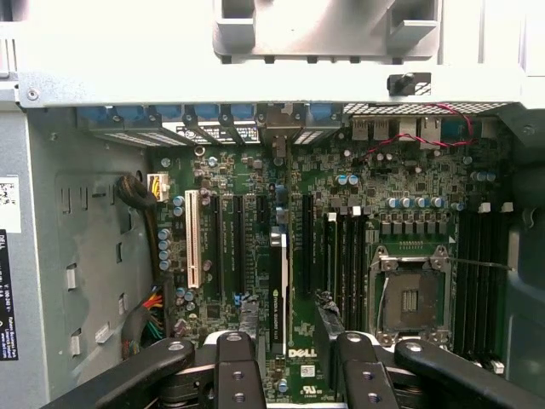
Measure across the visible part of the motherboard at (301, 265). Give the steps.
Real size ≈ 26.7 cm
Edges: (173, 282), (461, 244)
Apparent size = sqrt((461 - 173)^2 + (282 - 244)^2) = 290 px
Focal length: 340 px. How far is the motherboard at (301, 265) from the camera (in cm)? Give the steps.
Distance from the camera = focal length * real size / apparent size = 340 * 26.7 / 290 = 31.3 cm
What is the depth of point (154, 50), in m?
0.303
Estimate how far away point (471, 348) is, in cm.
31.2
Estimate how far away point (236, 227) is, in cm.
30.2
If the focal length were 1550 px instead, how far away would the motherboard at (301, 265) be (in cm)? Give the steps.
Distance from the camera = focal length * real size / apparent size = 1550 * 26.7 / 290 = 142.7 cm
